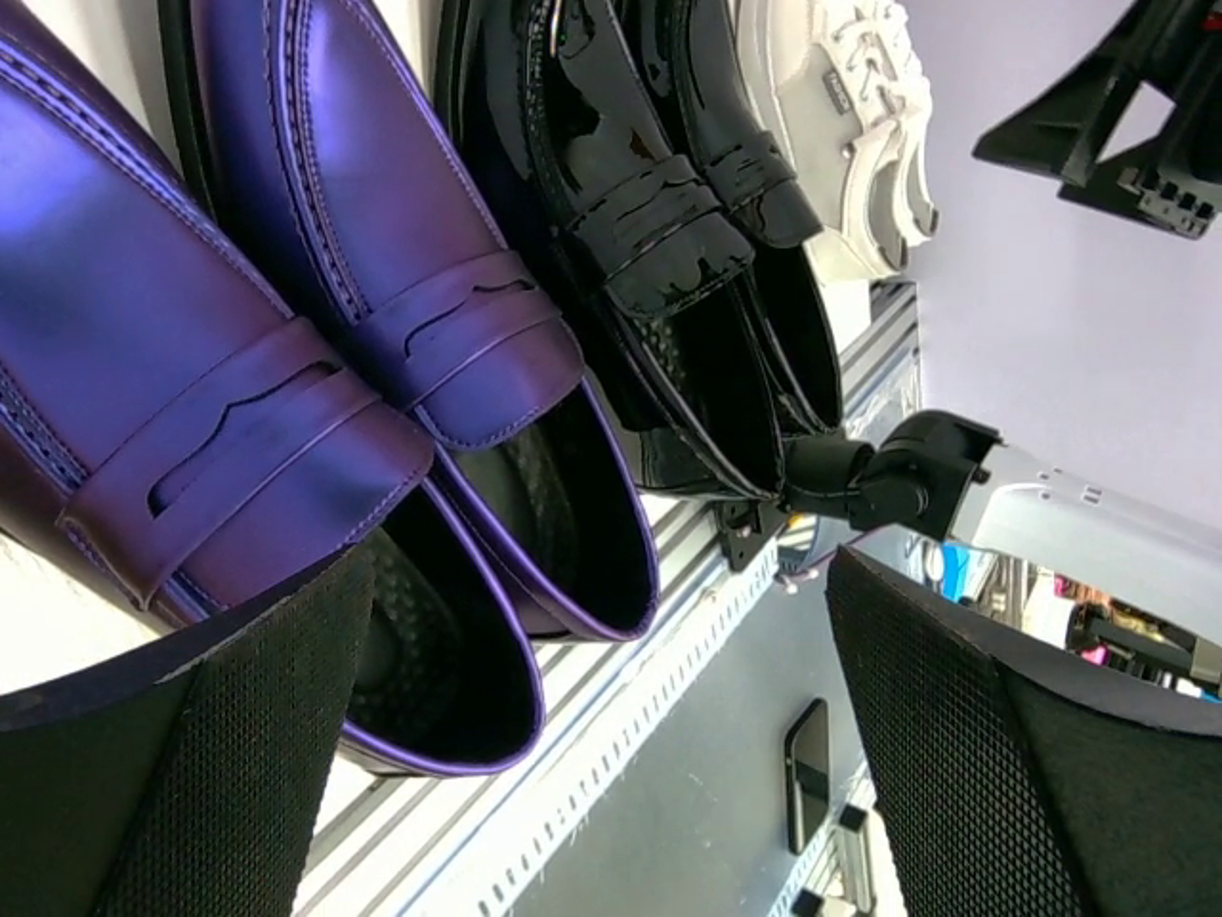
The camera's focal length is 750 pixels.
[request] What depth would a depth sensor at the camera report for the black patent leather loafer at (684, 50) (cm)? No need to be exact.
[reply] Around 36 cm
